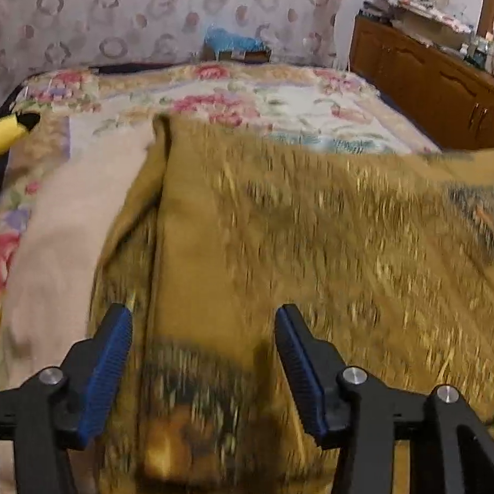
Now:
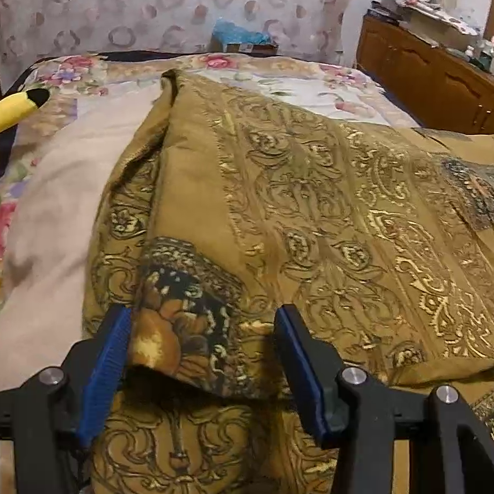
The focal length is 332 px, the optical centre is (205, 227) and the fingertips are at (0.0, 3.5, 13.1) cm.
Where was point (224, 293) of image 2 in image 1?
[232, 389]
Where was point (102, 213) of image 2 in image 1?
[96, 295]
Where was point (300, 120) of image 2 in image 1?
[305, 167]
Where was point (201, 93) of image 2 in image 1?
[197, 144]
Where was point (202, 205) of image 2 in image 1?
[204, 292]
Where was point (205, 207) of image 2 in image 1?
[208, 293]
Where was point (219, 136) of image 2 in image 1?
[219, 198]
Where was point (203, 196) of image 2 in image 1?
[205, 279]
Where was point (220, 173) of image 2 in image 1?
[222, 247]
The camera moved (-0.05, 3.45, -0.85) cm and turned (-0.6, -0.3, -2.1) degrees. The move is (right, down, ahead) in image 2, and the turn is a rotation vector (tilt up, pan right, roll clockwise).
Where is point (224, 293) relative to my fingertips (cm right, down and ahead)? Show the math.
Same point in image 1: (232, 389)
Lens distortion: too large to triangulate
Estimated depth ≈ 11.8 cm
Right of the camera = (x - centre x) × depth / focal length = (224 - 205) × 11.8 / 332 = 0.7 cm
Down from the camera = (y - centre y) × depth / focal length = (293 - 227) × 11.8 / 332 = 2.3 cm
Offset = (right, down, depth) - fingertips = (0.7, 2.3, 11.8) - (0.0, 3.5, 13.1) = (0.7, -1.2, -1.3) cm
Between the fingers? maybe
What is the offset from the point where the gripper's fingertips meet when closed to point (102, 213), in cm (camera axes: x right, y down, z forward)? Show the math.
Same point in image 1: (96, 295)
Lens distortion: small
Without the rotation = (96, 295) rotated by (0.6, 0.3, 2.1) degrees = (96, 287)
Parallax in y = 287 - 213 = 74 px
Pixels from centre = 287 - 227 = 60 px
Depth = (focal length × move down - pixels from centre × move ahead) / parallax = (332 × 3.45 - 60 × (-0.85)) / 74 = (1145.4 - (-51)) / 74 = 1196.4 / 74 = 16.2 cm
Right of the camera ≈ -5.2 cm
Down from the camera ≈ -0.7 cm
Offset = (right, down, depth) - fingertips = (-5.2, -0.7, 16.2) - (0.0, 3.5, 13.1) = (-5.2, -4.2, 3.1) cm
Between the fingers? no
